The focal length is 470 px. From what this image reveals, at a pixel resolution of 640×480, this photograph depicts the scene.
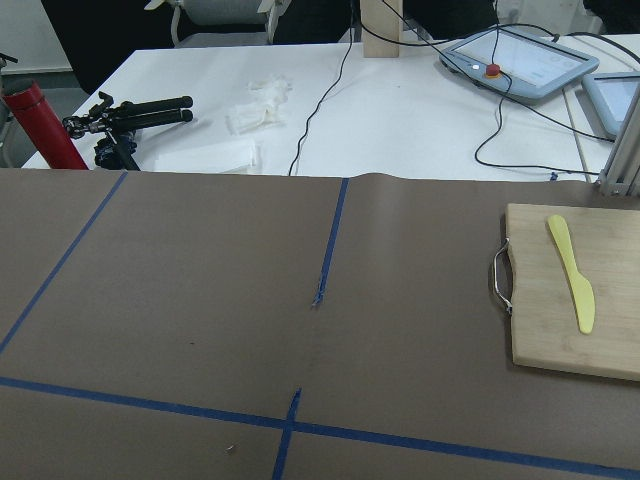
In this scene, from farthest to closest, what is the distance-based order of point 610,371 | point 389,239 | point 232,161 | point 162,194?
1. point 232,161
2. point 162,194
3. point 389,239
4. point 610,371

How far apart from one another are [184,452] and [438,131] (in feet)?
2.520

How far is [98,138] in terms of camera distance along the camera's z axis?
107.3cm

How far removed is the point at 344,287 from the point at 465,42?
83.7cm

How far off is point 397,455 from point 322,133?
0.723 m

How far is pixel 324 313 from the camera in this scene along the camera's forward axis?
579 mm

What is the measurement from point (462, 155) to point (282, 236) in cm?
43.7

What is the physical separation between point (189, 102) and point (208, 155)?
0.524 feet

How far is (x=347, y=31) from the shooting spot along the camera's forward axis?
4.542 ft

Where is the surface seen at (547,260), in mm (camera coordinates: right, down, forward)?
(277, 22, 567)

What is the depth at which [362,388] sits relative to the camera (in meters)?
0.507

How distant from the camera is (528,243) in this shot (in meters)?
0.588

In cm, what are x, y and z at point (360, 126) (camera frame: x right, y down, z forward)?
(8.7, -25.4, 101.9)

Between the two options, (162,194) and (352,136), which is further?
(352,136)

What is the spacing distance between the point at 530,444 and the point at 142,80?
50.06 inches

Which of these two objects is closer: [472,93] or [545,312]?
[545,312]

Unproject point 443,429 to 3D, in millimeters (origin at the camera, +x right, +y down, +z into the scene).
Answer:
(123, 188, 467)

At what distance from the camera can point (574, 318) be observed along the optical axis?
0.511 m

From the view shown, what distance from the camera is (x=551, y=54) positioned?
3.466ft

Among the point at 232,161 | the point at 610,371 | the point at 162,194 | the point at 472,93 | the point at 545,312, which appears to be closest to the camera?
the point at 610,371

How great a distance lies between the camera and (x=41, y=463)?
49.4cm

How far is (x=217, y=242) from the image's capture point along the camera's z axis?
686 mm

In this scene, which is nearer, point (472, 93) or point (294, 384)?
point (294, 384)
